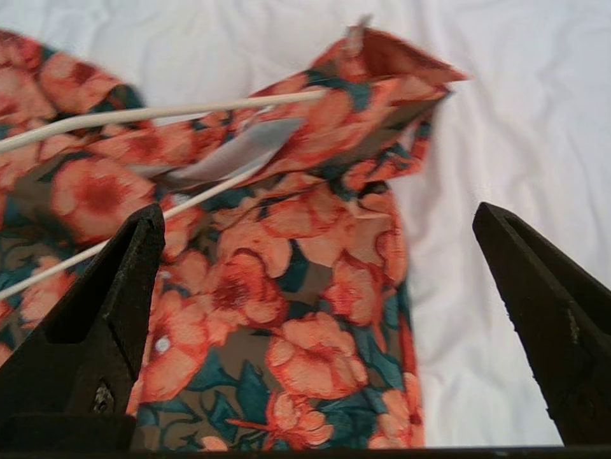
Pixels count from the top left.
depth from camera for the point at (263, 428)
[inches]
about 15.1 in

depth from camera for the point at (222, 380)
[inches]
about 15.4 in

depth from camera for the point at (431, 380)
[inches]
about 15.6 in

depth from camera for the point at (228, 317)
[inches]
about 15.6 in

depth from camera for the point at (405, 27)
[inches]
about 17.7 in

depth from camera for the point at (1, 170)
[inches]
about 14.7 in

